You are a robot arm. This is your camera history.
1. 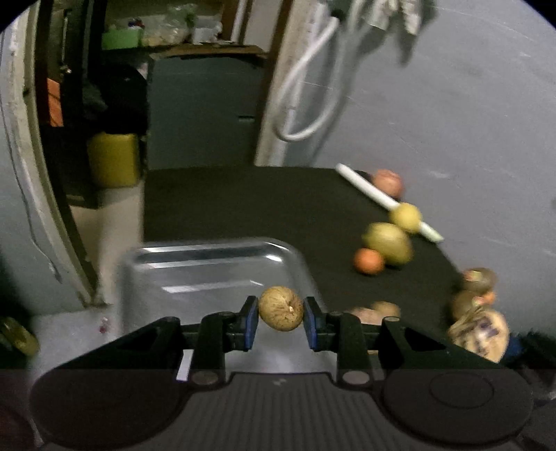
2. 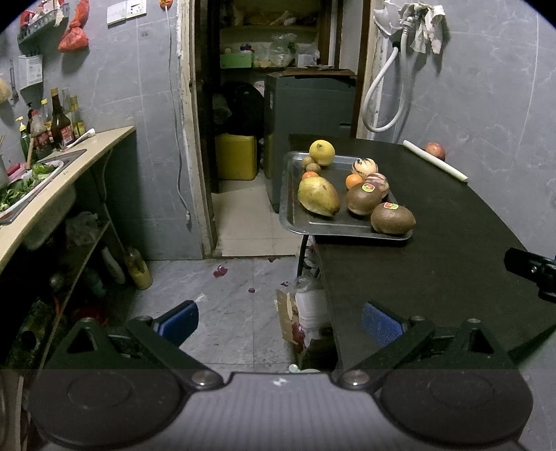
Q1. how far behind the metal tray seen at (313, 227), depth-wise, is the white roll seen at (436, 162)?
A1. Depth difference is 24.6 cm.

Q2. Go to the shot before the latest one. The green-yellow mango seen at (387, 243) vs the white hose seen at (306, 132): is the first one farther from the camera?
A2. No.

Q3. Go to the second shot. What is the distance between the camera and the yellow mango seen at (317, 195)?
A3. 37.8 cm or so.

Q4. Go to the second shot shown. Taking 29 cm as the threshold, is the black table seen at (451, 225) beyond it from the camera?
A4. Yes.

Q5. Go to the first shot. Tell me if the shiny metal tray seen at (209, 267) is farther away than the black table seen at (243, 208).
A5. No.

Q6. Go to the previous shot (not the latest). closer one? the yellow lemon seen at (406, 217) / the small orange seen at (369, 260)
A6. Looks like the small orange.

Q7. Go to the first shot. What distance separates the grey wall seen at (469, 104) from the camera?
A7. 31.5 cm, roughly.

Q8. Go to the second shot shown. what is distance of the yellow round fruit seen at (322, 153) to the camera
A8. It's roughly 51.3 cm from the lens.

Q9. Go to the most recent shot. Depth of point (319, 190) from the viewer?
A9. Roughly 37.6 cm.

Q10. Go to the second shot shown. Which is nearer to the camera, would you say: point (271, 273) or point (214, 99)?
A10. Looks like point (271, 273).

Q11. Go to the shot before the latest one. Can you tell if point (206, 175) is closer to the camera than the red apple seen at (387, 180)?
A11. Yes.

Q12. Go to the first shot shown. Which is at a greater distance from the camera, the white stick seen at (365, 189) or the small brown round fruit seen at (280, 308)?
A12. The white stick sits farther back.

